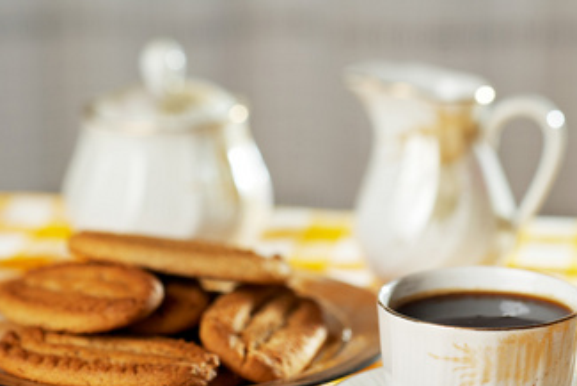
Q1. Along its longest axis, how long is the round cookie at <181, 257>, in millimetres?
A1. Maybe 109 millimetres.

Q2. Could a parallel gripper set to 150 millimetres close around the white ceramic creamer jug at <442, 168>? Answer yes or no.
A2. yes

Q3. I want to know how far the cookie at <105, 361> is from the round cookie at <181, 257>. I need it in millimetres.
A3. It's about 83 millimetres.

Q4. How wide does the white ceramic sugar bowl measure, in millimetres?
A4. The white ceramic sugar bowl: about 114 millimetres.

